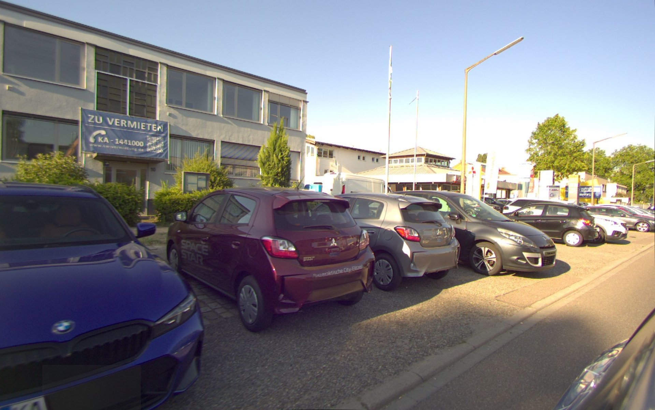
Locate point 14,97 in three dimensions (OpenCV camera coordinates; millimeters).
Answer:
(-11599, -3722, 12721)

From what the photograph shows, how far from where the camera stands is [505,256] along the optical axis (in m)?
6.55

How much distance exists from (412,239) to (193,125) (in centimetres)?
1487

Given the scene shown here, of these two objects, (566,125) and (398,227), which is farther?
(566,125)

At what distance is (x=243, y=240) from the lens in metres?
3.71

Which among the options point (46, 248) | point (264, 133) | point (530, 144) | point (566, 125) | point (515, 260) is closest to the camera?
point (46, 248)

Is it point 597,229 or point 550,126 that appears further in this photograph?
point 550,126

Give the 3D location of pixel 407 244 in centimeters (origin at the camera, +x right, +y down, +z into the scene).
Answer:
(125, 62, 503)

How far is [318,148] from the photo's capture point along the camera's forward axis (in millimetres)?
44892

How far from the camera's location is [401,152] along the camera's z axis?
43.2m

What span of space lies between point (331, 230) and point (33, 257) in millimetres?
2537

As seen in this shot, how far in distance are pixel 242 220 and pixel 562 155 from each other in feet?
197

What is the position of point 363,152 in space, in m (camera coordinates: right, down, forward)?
(5.92, -6.89, 50.13)

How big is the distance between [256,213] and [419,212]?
9.37 ft

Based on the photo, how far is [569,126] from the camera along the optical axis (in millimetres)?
51626

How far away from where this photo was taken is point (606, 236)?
43.6 ft

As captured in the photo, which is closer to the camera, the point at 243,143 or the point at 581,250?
the point at 581,250

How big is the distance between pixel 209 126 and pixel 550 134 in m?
54.0

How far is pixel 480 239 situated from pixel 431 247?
2.61m

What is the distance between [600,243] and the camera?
12.7 m

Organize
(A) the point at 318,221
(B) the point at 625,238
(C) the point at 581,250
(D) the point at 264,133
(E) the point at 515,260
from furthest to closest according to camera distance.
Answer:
(D) the point at 264,133, (B) the point at 625,238, (C) the point at 581,250, (E) the point at 515,260, (A) the point at 318,221

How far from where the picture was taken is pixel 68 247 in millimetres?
2637

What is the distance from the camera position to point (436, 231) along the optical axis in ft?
17.4
